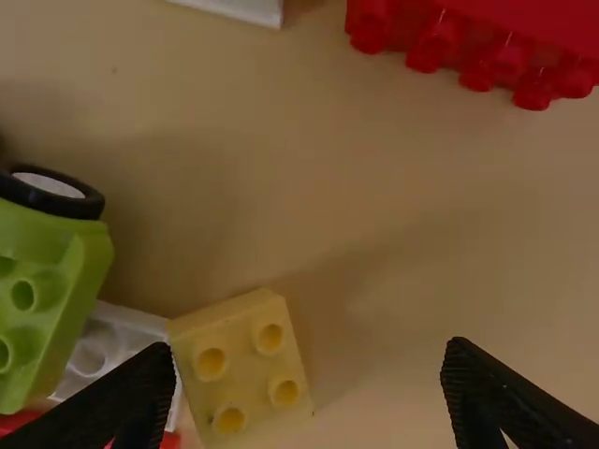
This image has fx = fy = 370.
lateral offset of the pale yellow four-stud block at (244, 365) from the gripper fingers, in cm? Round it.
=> left by 2 cm
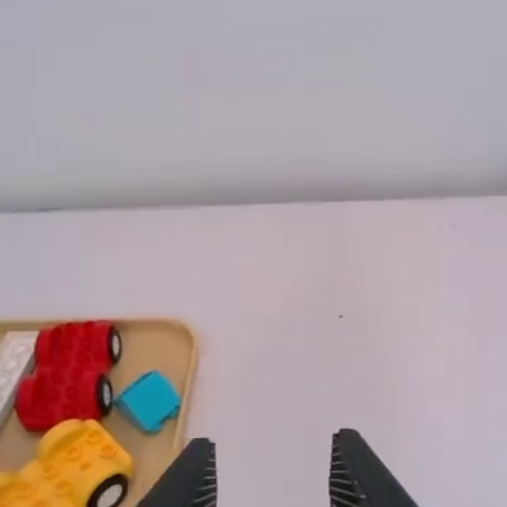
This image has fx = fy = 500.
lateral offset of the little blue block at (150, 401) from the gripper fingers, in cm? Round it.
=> left by 9 cm
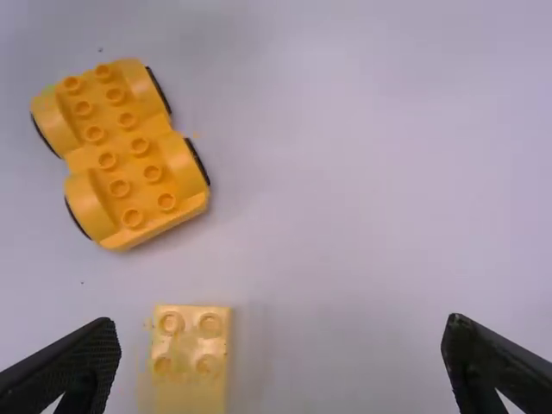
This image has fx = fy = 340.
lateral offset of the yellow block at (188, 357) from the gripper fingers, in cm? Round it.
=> left by 4 cm
